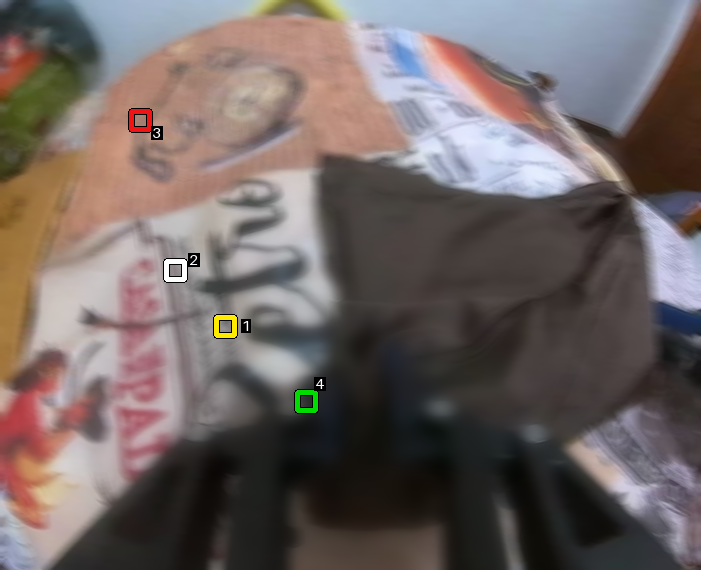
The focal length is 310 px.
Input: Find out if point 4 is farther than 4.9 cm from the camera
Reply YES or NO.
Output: YES
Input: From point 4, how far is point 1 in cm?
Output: 11.7 cm
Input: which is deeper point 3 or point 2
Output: Point 3
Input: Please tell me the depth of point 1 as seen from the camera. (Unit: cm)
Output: 18.2 cm
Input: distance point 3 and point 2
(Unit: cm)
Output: 25.3 cm
